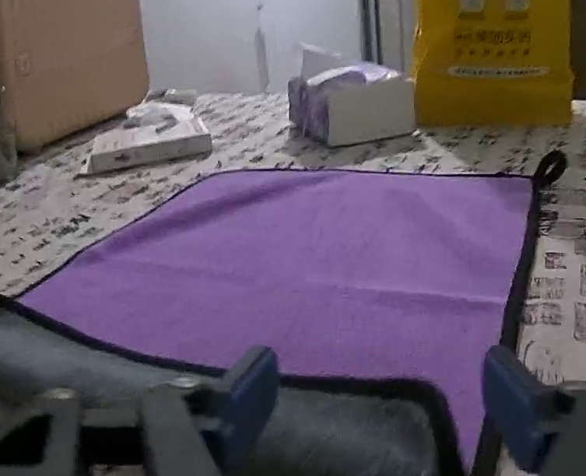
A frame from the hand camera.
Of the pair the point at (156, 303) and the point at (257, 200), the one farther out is the point at (257, 200).
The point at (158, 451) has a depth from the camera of 0.08 metres.
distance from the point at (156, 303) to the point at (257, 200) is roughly 0.15 metres
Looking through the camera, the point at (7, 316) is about 0.28 metres away.
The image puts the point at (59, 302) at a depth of 0.33 metres.
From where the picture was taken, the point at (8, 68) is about 0.63 metres away.
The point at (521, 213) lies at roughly 0.36 metres from the camera.
